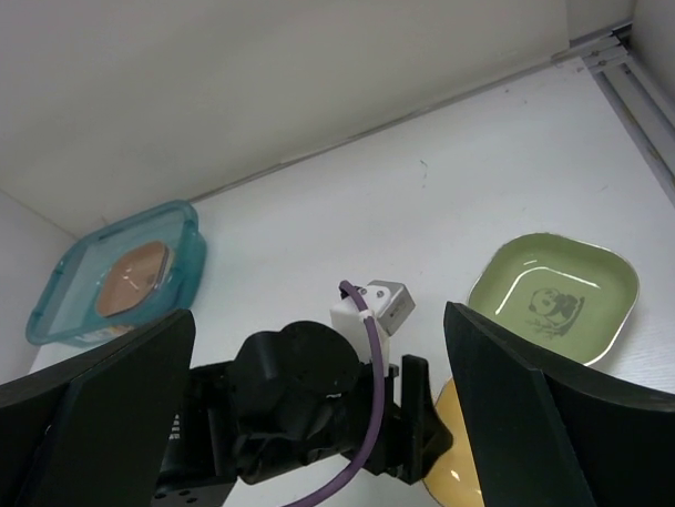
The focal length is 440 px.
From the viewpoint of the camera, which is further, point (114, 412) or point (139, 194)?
point (139, 194)

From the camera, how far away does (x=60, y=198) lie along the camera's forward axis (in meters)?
0.98

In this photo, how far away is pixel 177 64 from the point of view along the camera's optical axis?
0.73 meters

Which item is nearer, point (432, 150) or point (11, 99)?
point (432, 150)

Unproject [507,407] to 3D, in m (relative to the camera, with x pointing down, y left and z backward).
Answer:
(0.034, -0.037, -0.096)

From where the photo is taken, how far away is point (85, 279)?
0.90 meters

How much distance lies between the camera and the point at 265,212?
2.619 feet

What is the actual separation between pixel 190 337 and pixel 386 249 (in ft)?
1.60

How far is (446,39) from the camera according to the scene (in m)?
0.69

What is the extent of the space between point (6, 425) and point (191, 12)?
733mm

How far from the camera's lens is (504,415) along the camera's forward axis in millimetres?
98

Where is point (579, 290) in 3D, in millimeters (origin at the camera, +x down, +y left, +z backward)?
(39, -254, -459)

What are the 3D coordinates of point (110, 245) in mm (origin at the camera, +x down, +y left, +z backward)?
(-16, 477, -909)

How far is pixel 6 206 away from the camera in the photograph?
0.96m

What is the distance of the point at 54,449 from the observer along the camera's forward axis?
0.07 meters

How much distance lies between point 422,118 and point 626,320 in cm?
46.1

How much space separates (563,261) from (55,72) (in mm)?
835

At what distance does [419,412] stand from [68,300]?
0.80m

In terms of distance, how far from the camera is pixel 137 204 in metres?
1.00

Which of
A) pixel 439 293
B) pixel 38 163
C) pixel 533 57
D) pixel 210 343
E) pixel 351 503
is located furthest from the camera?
pixel 38 163

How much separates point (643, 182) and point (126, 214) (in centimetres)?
99.6

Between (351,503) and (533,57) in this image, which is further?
(533,57)

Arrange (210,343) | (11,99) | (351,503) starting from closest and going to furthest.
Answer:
(351,503) < (210,343) < (11,99)
